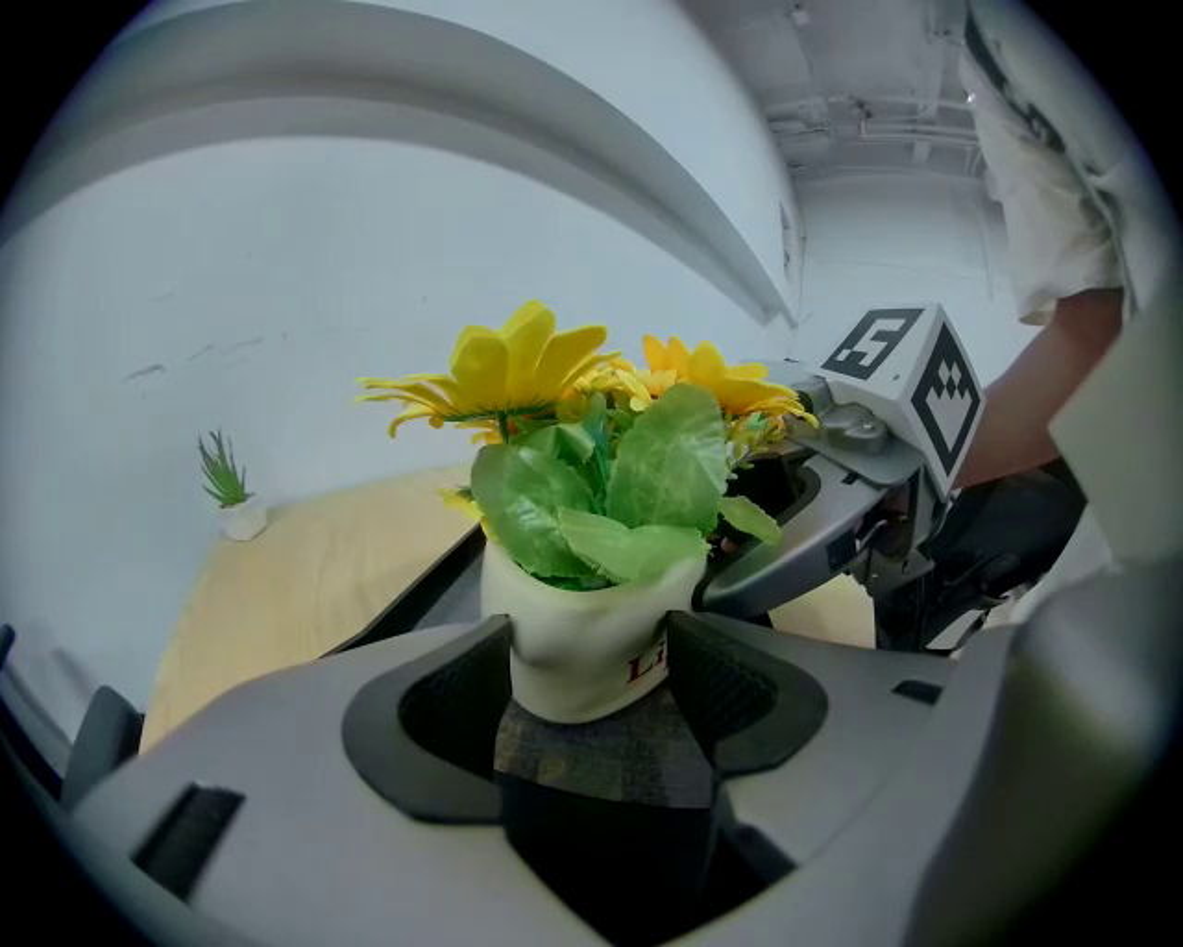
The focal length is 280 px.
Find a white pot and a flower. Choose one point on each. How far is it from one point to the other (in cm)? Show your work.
White pot: pixel (588, 651), depth ~ 8.5 cm
Flower: pixel (511, 370), depth ~ 8.8 cm
Gap across the image ~ 9.8 cm
Depth gap = 8.8 - 8.5 = 0.3 cm
Total distance = sqrt(gap across the image**2 + depth gap**2) = sqrt(9.8**2 + 0.3**2) = 9.8 cm
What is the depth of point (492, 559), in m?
0.096
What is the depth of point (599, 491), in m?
0.095
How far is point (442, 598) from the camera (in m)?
0.184
